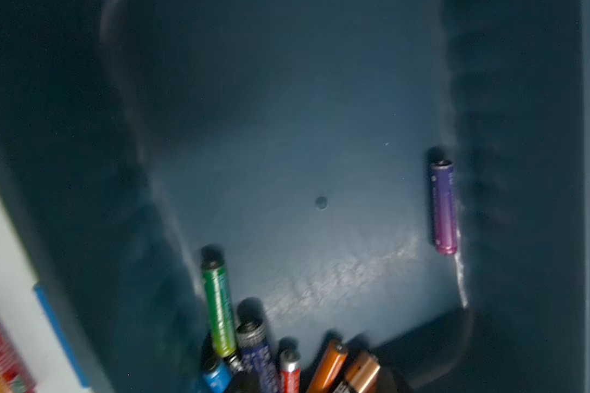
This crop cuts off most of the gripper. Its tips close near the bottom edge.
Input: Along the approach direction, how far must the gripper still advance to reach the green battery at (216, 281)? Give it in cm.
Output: 6.2 cm.
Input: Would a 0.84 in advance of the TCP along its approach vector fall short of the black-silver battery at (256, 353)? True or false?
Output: True.
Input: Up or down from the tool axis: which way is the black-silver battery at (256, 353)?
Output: Down.
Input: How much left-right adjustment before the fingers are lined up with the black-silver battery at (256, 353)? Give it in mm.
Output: Left by 30 mm.
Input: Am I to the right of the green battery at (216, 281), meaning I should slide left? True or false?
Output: True.
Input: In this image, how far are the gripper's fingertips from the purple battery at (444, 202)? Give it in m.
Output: 0.106 m.
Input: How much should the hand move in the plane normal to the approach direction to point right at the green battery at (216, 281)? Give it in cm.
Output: Left by 4.7 cm, down by 2.1 cm.
